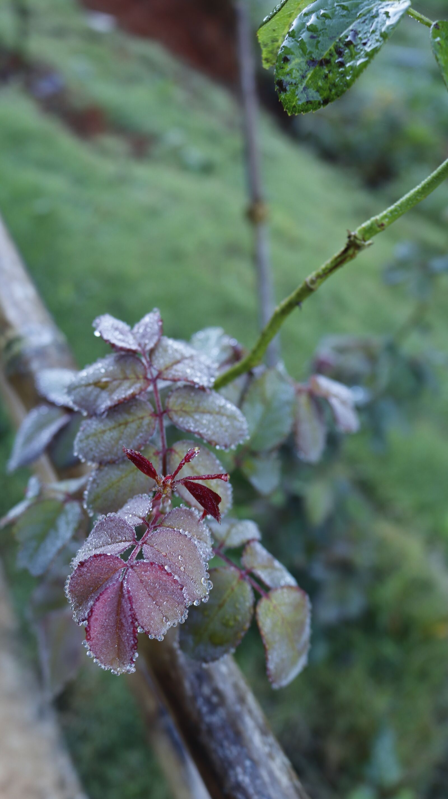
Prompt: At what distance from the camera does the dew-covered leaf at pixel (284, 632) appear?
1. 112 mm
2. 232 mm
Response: 2. 232 mm

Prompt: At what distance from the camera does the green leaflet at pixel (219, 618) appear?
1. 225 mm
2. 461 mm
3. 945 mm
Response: 1. 225 mm

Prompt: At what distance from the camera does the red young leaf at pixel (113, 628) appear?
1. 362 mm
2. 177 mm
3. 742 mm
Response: 2. 177 mm

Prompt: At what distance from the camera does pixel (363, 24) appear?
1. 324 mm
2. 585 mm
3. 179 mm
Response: 3. 179 mm

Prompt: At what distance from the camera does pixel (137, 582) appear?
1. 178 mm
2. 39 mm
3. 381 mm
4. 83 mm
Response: 1. 178 mm

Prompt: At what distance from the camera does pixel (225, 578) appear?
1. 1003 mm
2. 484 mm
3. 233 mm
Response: 3. 233 mm

